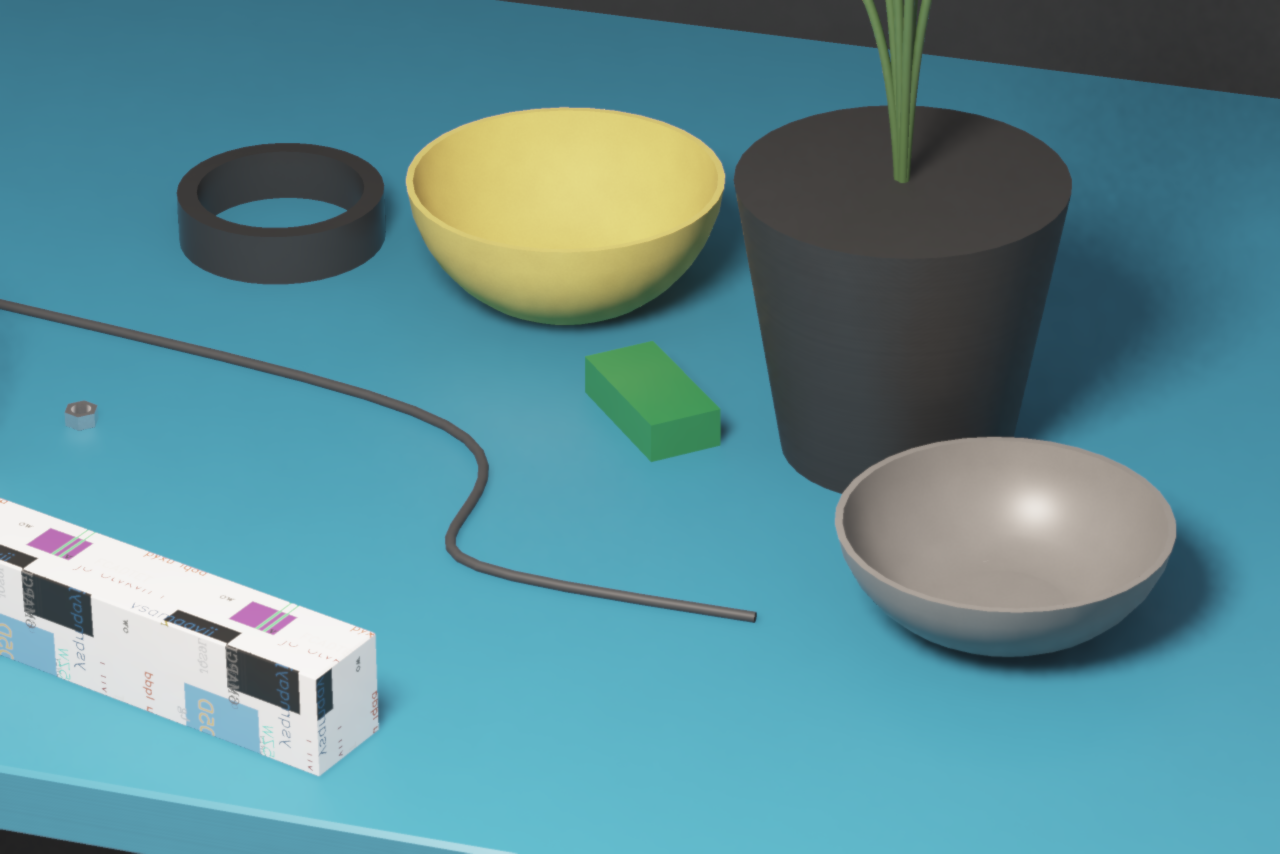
[INFO] viewer distance to the surface at column 327, row 47: 2.41 meters
[INFO] 3D dist the block at column 652, row 401 to the nut at column 81, row 415: 0.24 meters
[INFO] the block at column 652, row 401 distance to camera: 2.07 meters
[INFO] camera depth of the bowl at column 1004, row 542: 1.99 meters
[INFO] depth to the nut at column 81, row 415: 2.08 meters
[INFO] the surface at column 437, row 239 camera range: 2.13 meters
[INFO] d(the surface at column 448, row 536, the surface at column 1006, row 287): 0.25 meters
[INFO] depth reading for the surface at column 728, row 214: 2.26 meters
